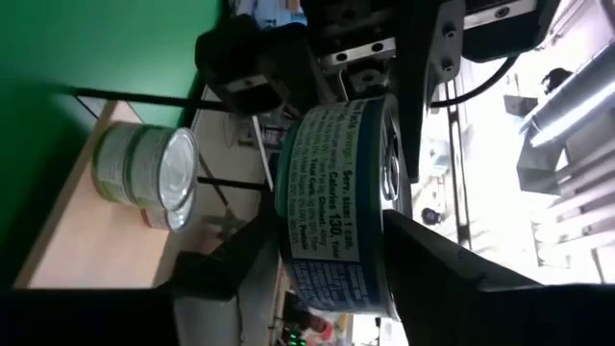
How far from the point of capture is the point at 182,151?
314 millimetres

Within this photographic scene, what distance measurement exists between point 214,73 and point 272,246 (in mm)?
133

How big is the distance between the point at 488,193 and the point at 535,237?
1.837ft

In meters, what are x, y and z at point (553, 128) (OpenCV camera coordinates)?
(2.072, -0.367, 2.600)

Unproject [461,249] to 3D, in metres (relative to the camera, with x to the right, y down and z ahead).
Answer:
(0.038, 0.019, 0.076)

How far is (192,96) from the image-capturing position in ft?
1.876

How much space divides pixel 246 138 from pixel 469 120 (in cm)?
274.6

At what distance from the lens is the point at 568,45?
9.126 ft

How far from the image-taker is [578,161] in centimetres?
264.0

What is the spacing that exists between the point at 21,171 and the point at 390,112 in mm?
310

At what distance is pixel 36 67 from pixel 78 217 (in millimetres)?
132

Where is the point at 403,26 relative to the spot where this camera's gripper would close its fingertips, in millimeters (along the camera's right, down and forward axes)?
(32, -82, 28)

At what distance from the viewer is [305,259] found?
0.317 feet

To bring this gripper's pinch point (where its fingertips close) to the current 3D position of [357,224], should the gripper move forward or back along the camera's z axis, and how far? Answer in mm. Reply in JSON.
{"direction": "back", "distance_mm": 19}

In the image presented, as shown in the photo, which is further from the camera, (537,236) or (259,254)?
(537,236)

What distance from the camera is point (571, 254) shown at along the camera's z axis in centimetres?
265.9

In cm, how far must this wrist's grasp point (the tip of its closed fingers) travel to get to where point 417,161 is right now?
4.9

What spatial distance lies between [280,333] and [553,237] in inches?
101.08

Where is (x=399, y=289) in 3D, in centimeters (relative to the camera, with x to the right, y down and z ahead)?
(2.7, 3.4, 9.0)

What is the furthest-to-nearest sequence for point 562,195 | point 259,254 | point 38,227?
1. point 562,195
2. point 38,227
3. point 259,254

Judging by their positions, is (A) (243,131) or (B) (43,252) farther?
(A) (243,131)

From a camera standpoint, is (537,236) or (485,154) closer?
(537,236)

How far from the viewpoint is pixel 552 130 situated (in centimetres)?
262.5

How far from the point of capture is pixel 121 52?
36.5 centimetres

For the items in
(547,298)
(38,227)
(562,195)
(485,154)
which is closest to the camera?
(547,298)

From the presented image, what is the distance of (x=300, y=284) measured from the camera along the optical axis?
10.1 cm

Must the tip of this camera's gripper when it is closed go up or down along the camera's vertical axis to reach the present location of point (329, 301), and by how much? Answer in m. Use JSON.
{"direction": "down", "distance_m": 0.023}
